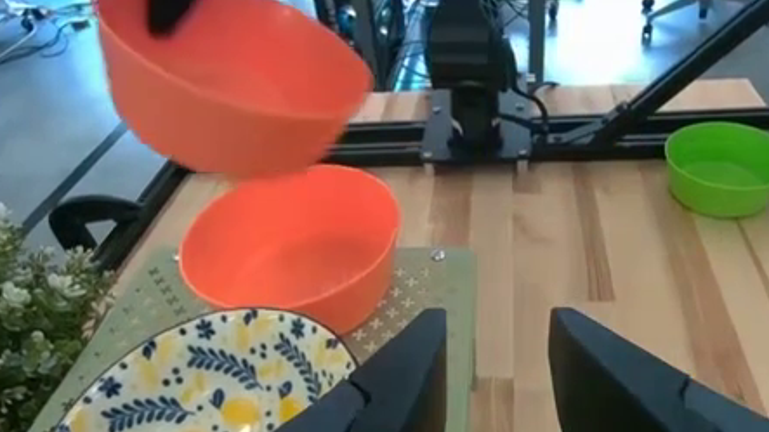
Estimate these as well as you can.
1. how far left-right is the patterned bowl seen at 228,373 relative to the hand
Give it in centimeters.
left: 11.1
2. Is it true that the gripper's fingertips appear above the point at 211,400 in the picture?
yes
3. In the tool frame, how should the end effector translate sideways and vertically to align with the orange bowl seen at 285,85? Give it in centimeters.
left: 9.7, up: 3.1
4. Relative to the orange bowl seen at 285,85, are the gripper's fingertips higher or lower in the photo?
lower
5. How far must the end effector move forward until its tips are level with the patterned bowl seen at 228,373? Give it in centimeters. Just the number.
12.1
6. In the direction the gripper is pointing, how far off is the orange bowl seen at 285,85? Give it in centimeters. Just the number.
20.6
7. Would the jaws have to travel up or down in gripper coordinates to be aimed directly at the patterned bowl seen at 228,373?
down
